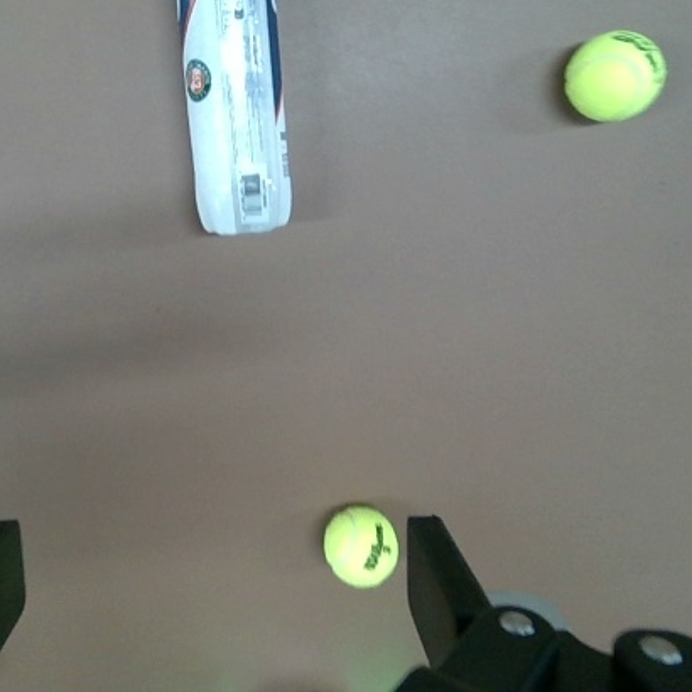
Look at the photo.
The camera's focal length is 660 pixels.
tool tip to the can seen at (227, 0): 39 cm
